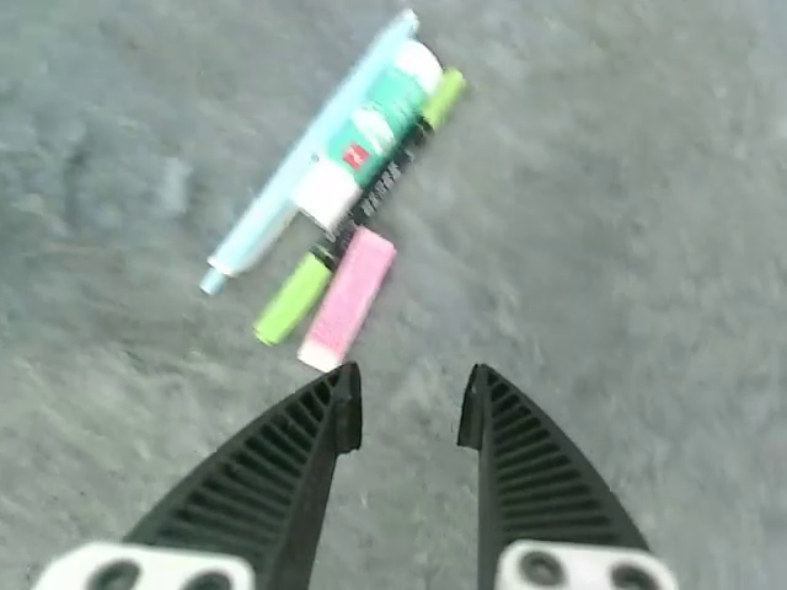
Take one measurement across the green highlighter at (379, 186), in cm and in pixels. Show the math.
Real size ≈ 14.0 cm
Edge pixels: (262, 342), (463, 77)
Apparent size = sqrt((463 - 262)^2 + (342 - 77)^2) = 333 px
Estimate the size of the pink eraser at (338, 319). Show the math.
Real size ≈ 5.9 cm
Edge pixels: (315, 366), (379, 236)
Apparent size = sqrt((379 - 315)^2 + (366 - 236)^2) = 145 px
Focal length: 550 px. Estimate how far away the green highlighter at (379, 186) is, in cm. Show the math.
Depth = focal length * real size / apparent size = 550 * 14.0 / 333 = 23.1 cm
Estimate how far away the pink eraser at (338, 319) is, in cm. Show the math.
Depth = focal length * real size / apparent size = 550 * 5.9 / 145 = 22.4 cm
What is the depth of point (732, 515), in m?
0.266
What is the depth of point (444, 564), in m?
0.245
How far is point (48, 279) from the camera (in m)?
0.220
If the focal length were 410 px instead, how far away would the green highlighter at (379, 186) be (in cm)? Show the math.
Depth = focal length * real size / apparent size = 410 * 14.0 / 333 = 17.2 cm
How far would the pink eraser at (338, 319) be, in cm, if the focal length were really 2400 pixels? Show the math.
Depth = focal length * real size / apparent size = 2400 * 5.9 / 145 = 97.7 cm
